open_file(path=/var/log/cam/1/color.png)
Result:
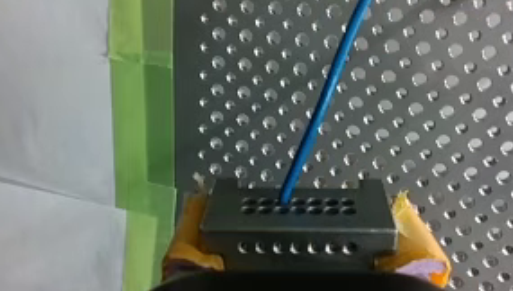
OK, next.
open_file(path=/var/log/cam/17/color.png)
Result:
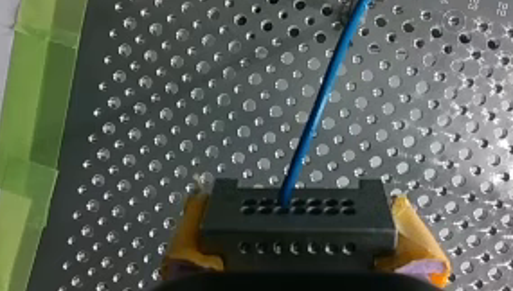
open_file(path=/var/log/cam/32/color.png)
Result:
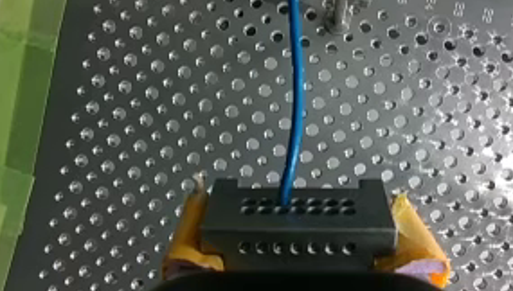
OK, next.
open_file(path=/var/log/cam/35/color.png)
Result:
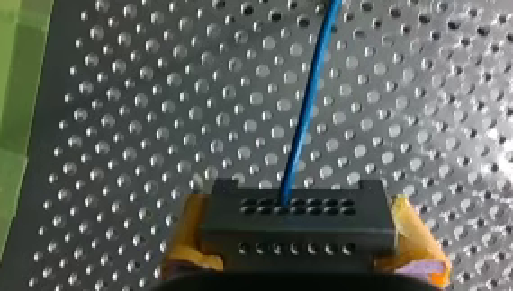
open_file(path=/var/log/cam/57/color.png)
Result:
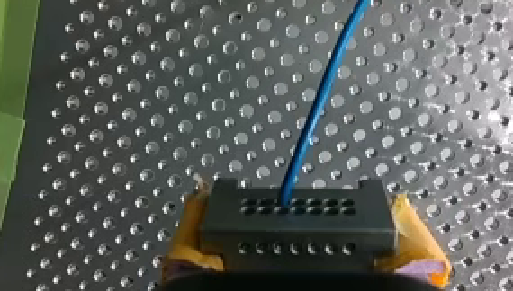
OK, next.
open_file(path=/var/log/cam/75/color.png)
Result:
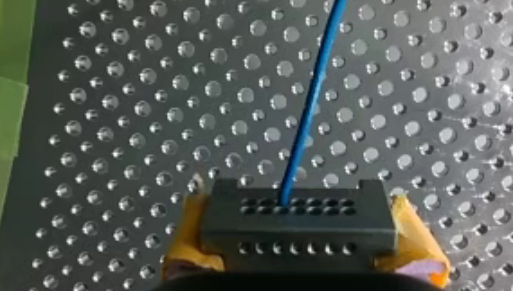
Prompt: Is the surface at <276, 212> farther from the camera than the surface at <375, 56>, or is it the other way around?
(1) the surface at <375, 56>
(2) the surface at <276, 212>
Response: (1)

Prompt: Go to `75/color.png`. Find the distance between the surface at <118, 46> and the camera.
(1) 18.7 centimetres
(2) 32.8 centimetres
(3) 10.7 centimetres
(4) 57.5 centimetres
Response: (2)

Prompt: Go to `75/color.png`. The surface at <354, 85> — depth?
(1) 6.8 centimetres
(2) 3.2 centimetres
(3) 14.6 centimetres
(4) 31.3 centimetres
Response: (4)

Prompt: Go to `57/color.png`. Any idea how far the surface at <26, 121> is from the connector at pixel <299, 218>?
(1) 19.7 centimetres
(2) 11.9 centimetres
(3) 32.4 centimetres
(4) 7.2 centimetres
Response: (3)

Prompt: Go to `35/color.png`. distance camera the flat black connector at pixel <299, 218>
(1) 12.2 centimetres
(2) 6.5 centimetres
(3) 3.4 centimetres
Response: (1)

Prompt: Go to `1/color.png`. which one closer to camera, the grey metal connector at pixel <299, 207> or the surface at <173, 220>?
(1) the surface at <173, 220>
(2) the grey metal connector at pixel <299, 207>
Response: (2)

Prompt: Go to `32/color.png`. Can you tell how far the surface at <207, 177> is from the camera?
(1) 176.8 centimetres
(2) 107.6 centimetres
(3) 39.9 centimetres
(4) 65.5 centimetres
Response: (3)

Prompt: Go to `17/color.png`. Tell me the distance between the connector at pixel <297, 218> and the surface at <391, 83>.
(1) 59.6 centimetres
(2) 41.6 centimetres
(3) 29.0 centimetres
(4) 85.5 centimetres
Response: (3)

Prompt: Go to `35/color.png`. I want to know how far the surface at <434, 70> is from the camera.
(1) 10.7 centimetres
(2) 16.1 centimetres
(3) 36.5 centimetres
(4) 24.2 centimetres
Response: (3)

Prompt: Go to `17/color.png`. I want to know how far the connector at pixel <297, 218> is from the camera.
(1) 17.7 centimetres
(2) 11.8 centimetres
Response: (2)

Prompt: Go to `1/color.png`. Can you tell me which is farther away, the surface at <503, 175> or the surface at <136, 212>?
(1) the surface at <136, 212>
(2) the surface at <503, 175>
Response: (1)

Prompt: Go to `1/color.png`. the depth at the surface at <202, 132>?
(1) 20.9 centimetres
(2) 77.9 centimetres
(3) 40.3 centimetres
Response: (3)

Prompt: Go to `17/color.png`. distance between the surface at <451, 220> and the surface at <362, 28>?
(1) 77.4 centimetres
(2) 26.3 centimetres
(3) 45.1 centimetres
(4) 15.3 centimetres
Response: (4)

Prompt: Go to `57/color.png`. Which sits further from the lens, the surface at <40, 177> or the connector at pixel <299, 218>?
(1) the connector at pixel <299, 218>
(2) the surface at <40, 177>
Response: (2)

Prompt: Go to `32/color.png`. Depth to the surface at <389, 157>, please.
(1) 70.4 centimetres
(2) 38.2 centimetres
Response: (2)

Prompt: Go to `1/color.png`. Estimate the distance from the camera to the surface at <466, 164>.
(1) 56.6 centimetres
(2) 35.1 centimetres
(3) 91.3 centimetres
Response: (2)

